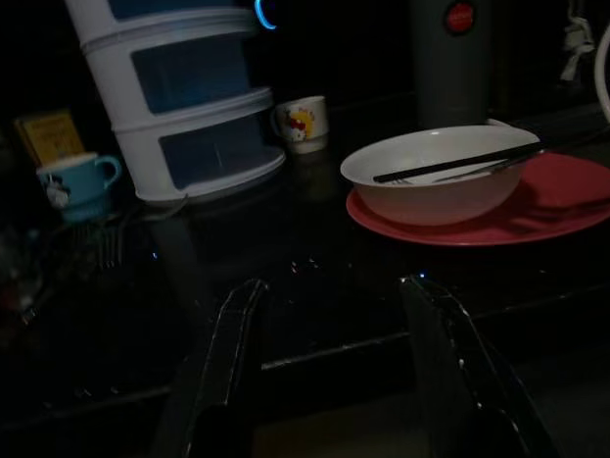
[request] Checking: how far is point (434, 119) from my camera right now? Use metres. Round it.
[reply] 0.63 metres
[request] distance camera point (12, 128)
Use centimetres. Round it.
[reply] 58 centimetres
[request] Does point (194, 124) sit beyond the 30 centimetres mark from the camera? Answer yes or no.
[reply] Yes
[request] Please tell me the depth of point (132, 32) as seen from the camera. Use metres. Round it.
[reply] 0.45 metres
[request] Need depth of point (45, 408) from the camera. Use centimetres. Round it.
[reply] 23 centimetres
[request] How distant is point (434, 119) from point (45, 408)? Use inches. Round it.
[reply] 24 inches
